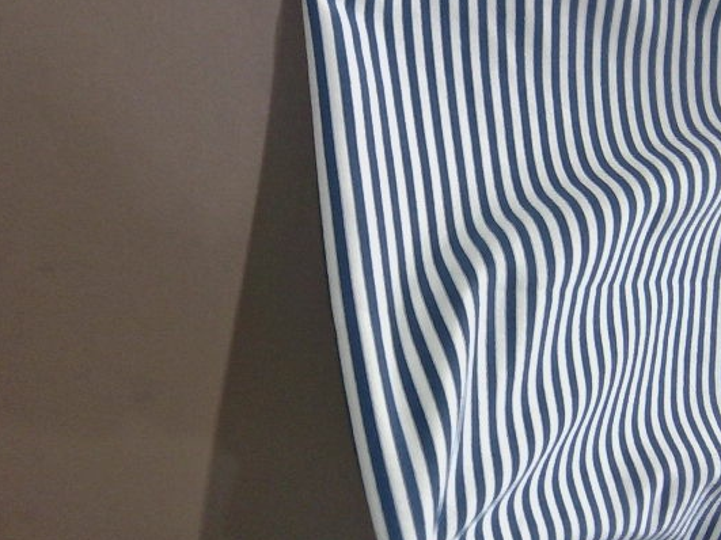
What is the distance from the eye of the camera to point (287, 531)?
0.20 meters

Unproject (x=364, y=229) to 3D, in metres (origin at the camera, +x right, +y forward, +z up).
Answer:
(0.001, 0.188, 0.012)

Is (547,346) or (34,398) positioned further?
(547,346)

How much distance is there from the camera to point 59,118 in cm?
17.3

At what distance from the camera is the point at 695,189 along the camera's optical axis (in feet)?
0.73

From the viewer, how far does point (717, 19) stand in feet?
0.73

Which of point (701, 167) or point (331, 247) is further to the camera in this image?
point (701, 167)

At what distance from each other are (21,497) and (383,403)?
4.27 inches

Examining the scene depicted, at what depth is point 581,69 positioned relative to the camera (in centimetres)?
21.6

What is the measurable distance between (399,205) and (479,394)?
6.5 centimetres

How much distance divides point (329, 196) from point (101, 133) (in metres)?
0.07

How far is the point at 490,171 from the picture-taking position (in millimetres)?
208

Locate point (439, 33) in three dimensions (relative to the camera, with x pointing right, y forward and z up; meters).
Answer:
(0.025, 0.200, 0.075)

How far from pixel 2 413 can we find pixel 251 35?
12.9cm

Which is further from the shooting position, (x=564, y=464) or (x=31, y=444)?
(x=564, y=464)

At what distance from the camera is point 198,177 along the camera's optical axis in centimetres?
18.4

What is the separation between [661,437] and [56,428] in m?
0.21

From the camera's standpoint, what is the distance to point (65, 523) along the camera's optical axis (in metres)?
0.18

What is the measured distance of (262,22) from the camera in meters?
0.18

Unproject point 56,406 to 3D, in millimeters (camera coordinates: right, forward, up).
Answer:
(-87, 181, -39)

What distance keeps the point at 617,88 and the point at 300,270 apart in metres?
0.13
